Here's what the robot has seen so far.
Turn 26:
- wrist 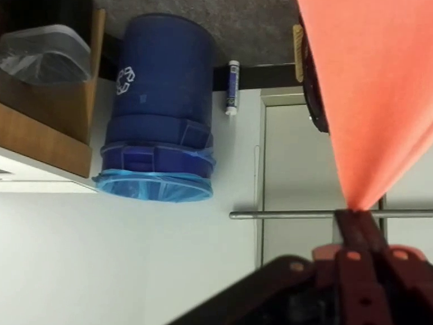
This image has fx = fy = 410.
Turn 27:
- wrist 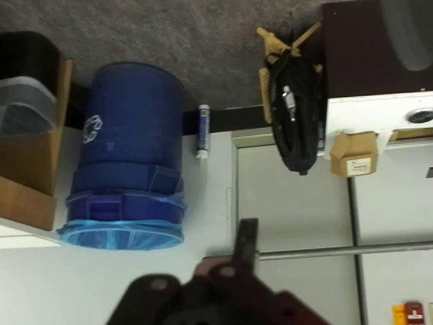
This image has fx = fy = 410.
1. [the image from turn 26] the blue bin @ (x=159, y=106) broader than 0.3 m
Yes.
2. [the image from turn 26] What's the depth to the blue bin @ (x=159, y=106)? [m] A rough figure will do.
The depth is 2.1 m.
